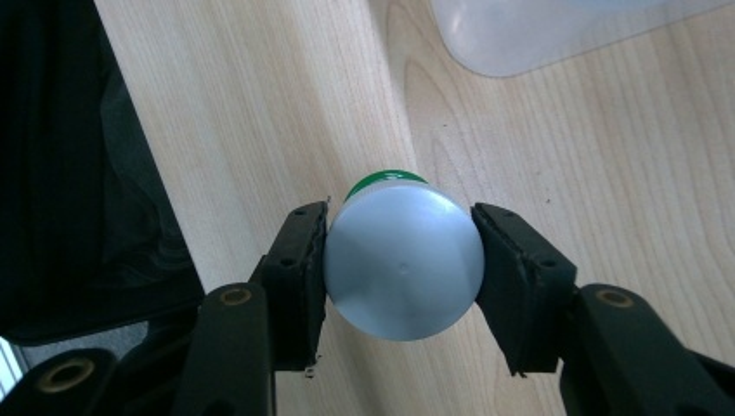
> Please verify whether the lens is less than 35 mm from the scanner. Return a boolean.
Can't see any scanner.
